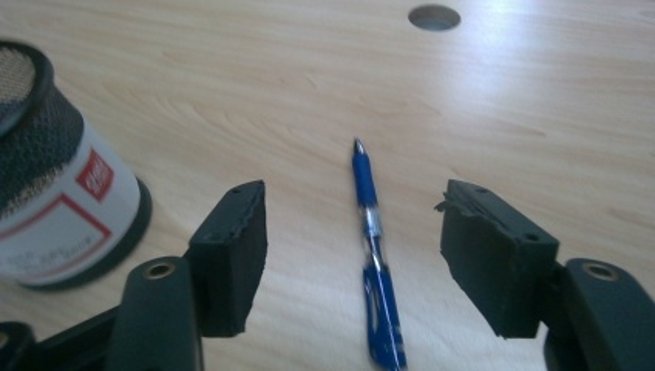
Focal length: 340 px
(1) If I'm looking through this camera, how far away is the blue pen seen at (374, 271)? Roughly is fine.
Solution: Along the camera's viewing axis, the blue pen seen at (374, 271) is 18 cm out.
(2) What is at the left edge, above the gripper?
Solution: A black mesh cup with a label
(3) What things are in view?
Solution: A blue pen, a black mesh cup with a red and white label, and black gripper jaws are in view over a wooden table with a round hole.
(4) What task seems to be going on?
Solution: Picking up a pen
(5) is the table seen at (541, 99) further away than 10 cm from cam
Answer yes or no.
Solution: yes
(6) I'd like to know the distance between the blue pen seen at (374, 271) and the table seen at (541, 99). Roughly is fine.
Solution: The vector from the blue pen seen at (374, 271) to the table seen at (541, 99) has a length of 19 cm.
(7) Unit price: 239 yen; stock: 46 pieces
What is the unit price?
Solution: The unit price is 239 yen.
